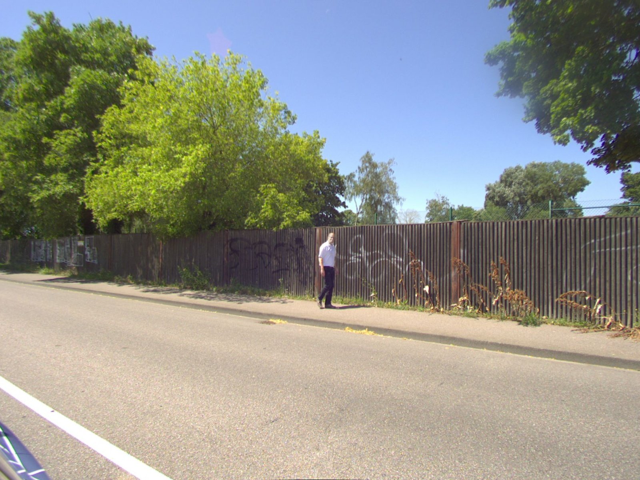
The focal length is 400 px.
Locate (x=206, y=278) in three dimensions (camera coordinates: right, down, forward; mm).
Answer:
(-4054, 1324, 14233)

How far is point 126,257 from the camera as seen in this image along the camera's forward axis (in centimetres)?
1778

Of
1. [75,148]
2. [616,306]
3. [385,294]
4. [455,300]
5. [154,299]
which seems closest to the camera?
[616,306]

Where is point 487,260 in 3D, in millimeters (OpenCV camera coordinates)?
(3683, 439, 8792)

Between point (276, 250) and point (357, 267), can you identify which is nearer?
point (357, 267)

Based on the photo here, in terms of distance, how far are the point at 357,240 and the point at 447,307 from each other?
291 centimetres

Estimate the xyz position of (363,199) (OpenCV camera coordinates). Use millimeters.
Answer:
(8169, -7469, 75901)

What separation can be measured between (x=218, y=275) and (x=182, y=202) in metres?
2.93

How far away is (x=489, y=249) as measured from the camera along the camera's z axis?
28.7ft

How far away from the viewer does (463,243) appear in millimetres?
9138

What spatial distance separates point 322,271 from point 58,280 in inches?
618

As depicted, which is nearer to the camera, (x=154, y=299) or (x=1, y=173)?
(x=154, y=299)

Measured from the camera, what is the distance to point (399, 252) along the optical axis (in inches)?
396

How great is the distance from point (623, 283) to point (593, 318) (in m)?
0.83

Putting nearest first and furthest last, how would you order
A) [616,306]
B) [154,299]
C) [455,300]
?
1. [616,306]
2. [455,300]
3. [154,299]

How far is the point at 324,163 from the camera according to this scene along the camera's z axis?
59.7ft

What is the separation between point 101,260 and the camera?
18954mm

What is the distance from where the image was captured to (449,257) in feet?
30.5

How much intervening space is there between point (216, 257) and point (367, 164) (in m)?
64.6

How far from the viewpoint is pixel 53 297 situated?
536 inches

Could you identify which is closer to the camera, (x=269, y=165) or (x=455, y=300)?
(x=455, y=300)

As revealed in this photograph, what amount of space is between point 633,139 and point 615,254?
315 inches

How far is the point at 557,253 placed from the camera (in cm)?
803
